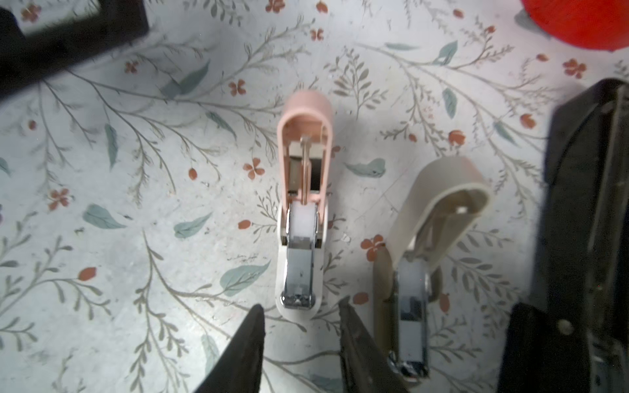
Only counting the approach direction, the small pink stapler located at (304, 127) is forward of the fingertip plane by 3 centimetres.
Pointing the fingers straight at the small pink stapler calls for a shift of 0 centimetres right and 7 centimetres up.
